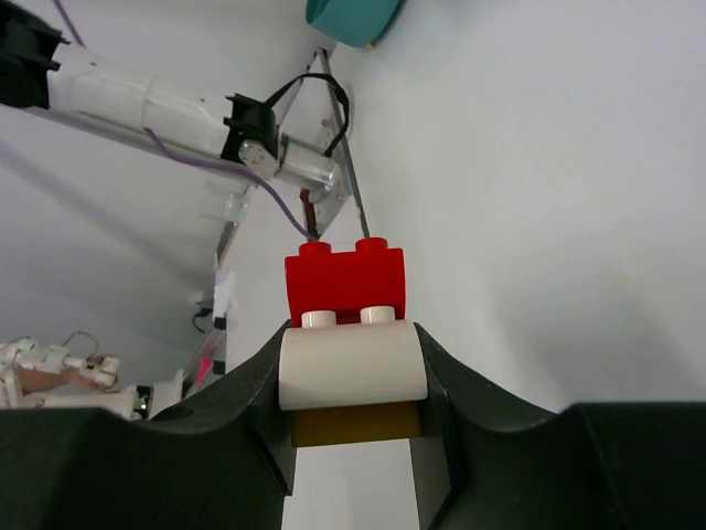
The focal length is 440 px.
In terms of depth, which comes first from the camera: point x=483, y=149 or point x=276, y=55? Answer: Point x=483, y=149 is closer to the camera.
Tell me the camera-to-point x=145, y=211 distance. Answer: Around 1112 mm.
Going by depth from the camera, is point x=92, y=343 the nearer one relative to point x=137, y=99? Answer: No
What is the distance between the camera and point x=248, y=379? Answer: It's about 95 mm away.
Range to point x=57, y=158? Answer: Looks like 955 mm.
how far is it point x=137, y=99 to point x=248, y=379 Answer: My estimate is 515 mm.
